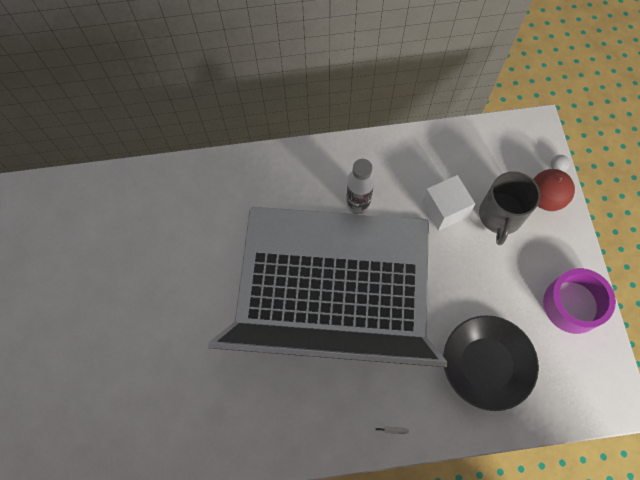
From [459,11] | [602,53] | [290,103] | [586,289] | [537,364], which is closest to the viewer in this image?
[537,364]

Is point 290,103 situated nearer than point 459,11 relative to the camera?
No

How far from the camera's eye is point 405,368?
3.125 ft

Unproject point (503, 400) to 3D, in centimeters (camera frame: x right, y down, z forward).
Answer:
(27.7, 24.2, 91.9)

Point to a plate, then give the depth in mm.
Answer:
[491,363], 950 mm

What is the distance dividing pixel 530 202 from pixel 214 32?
65.0cm

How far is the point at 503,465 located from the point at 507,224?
891 mm

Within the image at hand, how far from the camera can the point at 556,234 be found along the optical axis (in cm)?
102.7

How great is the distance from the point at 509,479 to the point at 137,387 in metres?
1.06

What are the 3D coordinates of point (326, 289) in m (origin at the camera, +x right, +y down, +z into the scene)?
(0.010, 0.080, 0.985)

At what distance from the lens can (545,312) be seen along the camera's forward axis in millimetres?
981

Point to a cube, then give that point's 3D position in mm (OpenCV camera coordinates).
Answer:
(448, 202), at (208, -61, 987)

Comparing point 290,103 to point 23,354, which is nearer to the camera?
point 23,354

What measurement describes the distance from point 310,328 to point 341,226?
18.2 cm

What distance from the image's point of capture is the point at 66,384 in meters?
0.95

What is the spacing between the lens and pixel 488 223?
3.336ft

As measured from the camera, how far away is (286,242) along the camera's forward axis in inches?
39.94

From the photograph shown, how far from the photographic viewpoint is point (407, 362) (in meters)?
0.77

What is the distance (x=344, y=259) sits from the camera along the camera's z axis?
3.288 ft
